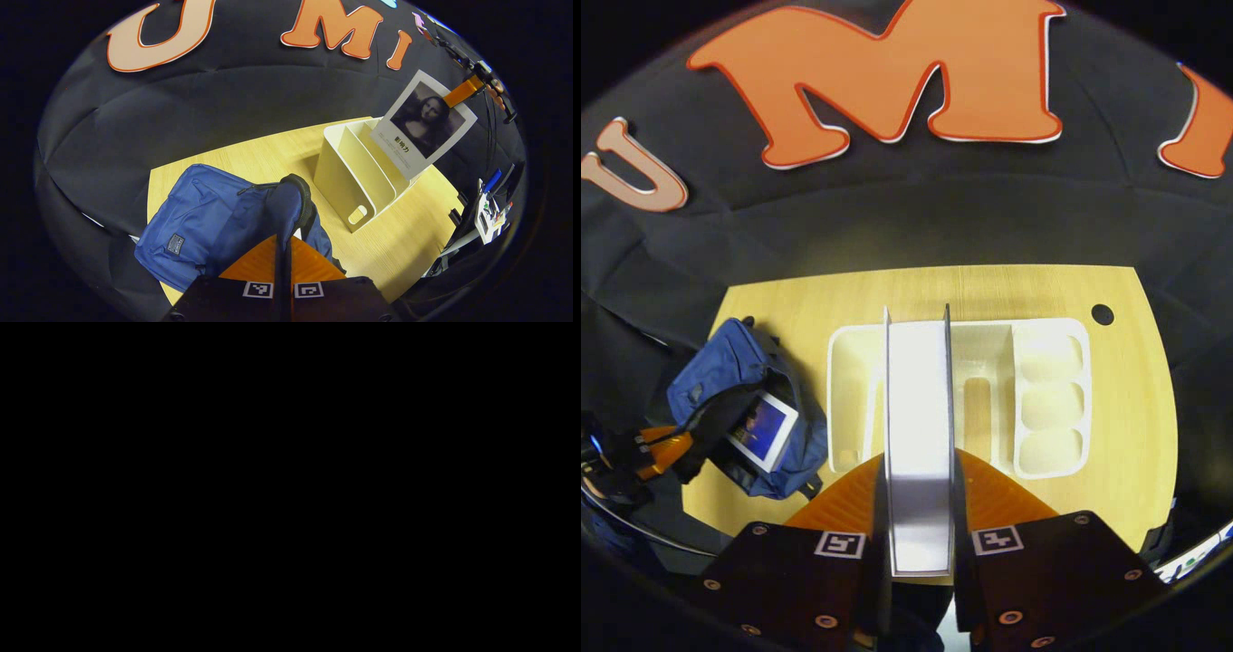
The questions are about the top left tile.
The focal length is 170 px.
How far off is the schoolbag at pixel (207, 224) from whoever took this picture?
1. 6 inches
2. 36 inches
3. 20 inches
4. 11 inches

4

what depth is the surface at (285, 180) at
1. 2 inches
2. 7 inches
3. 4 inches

2

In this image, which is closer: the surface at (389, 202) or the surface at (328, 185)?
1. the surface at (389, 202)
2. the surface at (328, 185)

1

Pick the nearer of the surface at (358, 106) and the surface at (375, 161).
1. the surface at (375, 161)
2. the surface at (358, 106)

1

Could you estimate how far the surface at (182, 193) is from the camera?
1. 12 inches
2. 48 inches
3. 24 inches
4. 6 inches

1

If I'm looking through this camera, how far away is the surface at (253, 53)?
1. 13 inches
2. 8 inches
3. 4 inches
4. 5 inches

1

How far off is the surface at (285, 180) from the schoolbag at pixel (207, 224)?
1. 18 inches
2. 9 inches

2

